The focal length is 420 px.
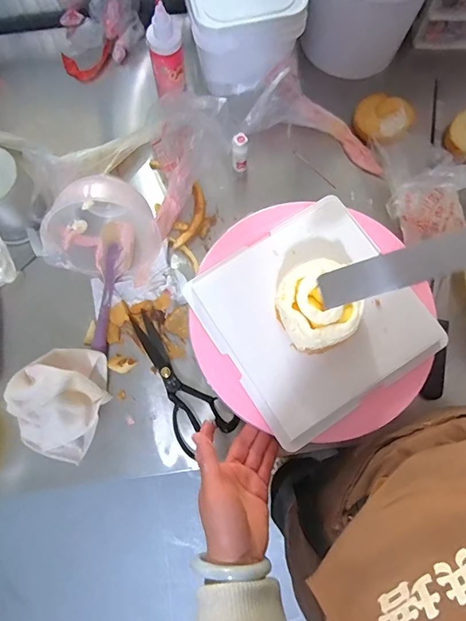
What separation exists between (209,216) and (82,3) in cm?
47.5

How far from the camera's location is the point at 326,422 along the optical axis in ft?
1.560

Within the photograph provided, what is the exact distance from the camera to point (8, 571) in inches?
49.60

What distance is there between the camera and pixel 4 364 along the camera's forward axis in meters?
0.678

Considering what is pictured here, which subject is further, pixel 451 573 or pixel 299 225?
pixel 299 225

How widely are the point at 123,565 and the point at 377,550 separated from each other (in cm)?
142.0

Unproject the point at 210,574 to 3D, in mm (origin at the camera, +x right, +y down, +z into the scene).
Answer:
(-21, 246, 395)

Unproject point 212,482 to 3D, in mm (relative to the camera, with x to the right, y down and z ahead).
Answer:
(-20, 166, 410)

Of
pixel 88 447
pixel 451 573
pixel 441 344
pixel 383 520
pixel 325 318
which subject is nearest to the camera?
pixel 451 573

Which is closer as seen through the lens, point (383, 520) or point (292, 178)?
point (383, 520)

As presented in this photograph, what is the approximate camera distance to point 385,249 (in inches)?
20.73

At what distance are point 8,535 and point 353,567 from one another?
1344 mm

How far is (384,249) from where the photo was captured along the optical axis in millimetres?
524

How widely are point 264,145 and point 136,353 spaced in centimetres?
40.8

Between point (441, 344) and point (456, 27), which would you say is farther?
point (456, 27)

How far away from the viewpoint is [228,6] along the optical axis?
1.999ft

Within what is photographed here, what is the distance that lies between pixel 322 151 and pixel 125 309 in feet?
1.356

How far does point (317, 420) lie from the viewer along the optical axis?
470 millimetres

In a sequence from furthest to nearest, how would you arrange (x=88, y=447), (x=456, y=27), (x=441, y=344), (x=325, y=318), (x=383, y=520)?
(x=456, y=27)
(x=88, y=447)
(x=441, y=344)
(x=325, y=318)
(x=383, y=520)

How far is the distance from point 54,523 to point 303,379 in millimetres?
1266

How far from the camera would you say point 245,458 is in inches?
19.03

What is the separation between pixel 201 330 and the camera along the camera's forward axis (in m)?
0.508

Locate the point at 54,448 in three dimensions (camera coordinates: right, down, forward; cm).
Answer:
(-24.1, 18.6, 57.3)
